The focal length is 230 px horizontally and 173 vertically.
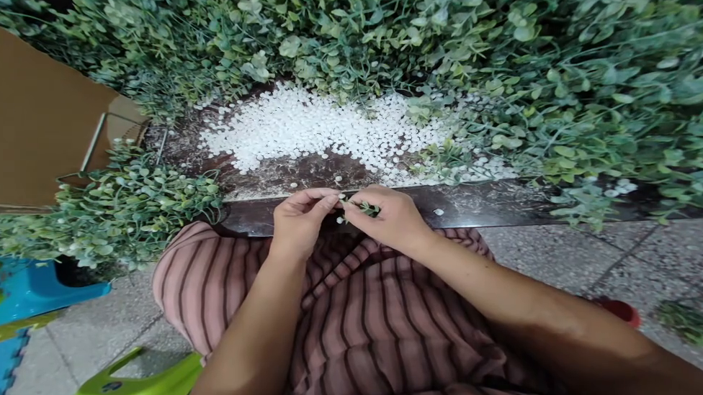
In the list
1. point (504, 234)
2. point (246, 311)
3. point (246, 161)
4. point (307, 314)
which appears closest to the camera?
point (246, 311)

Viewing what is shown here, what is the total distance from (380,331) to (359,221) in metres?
0.14

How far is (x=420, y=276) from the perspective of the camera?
1.128ft

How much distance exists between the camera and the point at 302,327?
11.01 inches

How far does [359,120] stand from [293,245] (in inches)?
9.48

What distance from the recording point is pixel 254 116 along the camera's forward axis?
0.35m

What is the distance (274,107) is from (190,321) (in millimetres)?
399

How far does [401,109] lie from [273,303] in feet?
1.15

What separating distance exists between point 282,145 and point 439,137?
22.6 cm

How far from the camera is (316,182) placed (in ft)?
1.08

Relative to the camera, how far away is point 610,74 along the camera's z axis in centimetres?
18.2

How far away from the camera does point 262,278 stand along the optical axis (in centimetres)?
23.8

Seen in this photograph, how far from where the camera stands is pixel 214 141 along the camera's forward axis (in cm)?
36.0

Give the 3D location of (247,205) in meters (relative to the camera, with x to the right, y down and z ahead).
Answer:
(-0.161, 0.016, 0.339)

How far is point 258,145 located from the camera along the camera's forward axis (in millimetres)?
339

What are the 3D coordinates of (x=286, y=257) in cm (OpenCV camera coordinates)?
(-6.9, 8.2, 24.1)

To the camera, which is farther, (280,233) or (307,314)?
(307,314)

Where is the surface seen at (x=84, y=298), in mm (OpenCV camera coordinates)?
(-1015, 506, 824)

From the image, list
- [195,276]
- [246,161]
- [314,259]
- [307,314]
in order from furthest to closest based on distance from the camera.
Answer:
[314,259] > [246,161] > [307,314] > [195,276]

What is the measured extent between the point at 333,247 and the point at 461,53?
40.9 centimetres

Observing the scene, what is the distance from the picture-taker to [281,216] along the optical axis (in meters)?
0.26

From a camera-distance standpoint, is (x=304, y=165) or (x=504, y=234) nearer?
(x=304, y=165)

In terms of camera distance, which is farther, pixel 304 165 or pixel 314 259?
pixel 314 259
